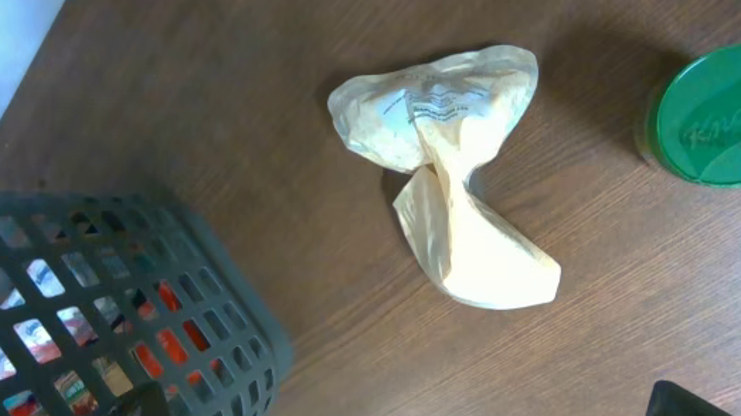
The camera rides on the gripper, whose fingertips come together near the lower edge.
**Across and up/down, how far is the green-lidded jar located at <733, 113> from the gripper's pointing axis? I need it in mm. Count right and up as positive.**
[150, 35]

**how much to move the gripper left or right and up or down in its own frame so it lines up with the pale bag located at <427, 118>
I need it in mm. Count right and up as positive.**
[7, 23]

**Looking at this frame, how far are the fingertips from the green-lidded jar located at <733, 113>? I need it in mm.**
214

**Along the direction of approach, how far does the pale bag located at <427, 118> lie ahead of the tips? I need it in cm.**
20.3

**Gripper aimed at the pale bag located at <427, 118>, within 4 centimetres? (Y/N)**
Y

